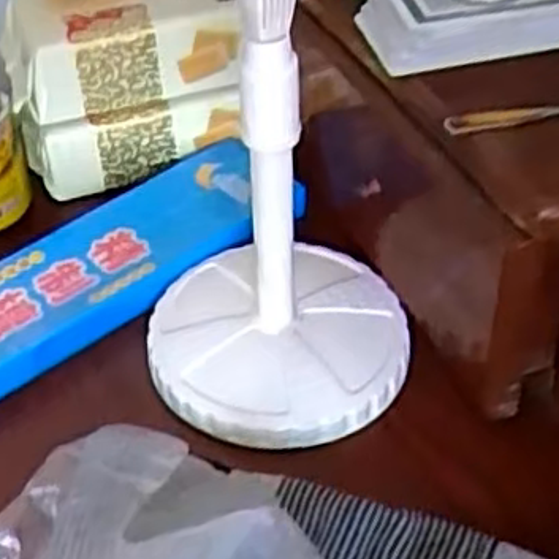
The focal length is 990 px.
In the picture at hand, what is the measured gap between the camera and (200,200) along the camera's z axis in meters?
0.55

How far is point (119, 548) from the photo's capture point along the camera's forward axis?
0.37m

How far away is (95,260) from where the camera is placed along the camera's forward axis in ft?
1.69

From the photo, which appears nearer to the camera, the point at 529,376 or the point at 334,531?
the point at 334,531

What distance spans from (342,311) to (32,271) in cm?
16.2

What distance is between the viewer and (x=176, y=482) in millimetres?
409

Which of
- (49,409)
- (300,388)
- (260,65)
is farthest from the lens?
(49,409)

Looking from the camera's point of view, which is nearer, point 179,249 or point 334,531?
point 334,531

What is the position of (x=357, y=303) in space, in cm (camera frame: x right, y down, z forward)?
(3.7, 1.1, 48.4)

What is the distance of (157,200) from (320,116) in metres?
0.12

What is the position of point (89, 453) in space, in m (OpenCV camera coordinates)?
(-0.077, 0.071, 0.402)

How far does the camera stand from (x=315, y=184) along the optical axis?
23.79 inches

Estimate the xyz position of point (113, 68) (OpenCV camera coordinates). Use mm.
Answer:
(-92, -116, 534)

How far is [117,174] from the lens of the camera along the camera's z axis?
0.57 metres

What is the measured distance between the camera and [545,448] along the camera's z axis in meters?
0.46

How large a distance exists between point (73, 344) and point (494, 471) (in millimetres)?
207

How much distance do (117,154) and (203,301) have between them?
12.2 centimetres

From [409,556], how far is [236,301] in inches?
6.04

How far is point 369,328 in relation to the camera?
473mm

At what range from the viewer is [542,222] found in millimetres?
360

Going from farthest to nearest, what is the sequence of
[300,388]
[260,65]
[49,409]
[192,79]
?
[192,79]
[49,409]
[300,388]
[260,65]

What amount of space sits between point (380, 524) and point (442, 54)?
0.19m

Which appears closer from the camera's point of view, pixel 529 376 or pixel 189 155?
pixel 529 376
